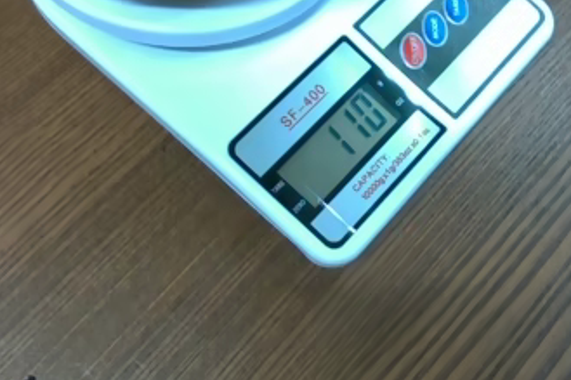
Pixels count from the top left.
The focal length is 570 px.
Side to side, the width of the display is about 2.0 centimetres.
